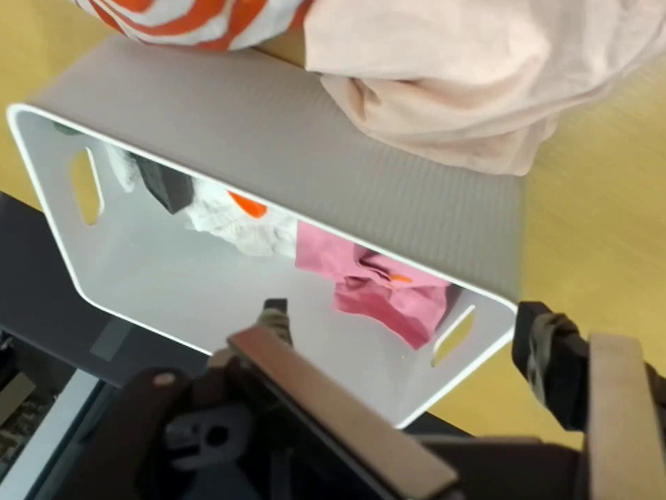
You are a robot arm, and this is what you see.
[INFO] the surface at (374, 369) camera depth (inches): 24.8
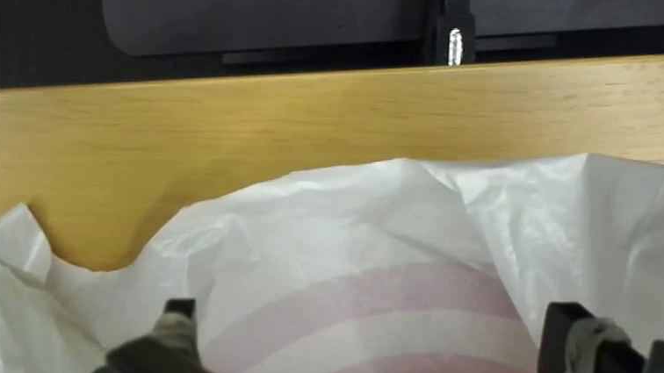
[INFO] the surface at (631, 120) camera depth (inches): 11.5
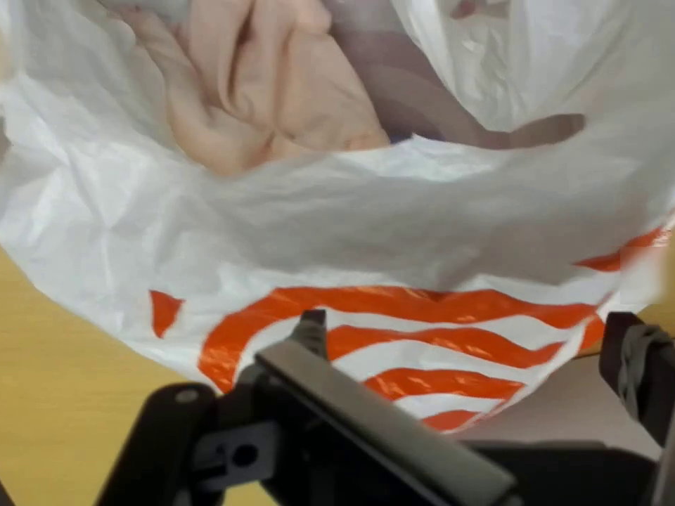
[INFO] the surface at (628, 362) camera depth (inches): 5.6
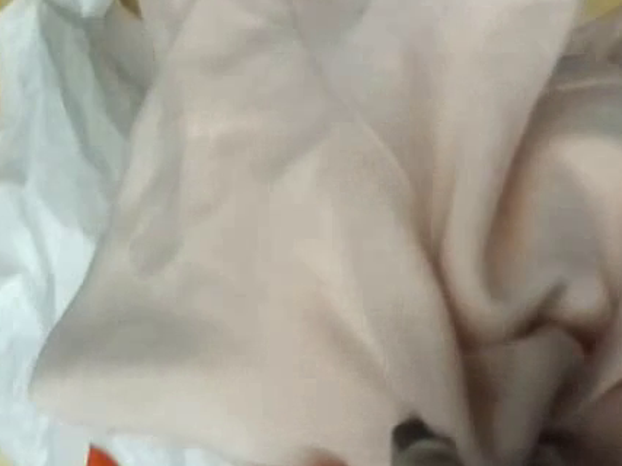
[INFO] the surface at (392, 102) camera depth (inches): 6.1
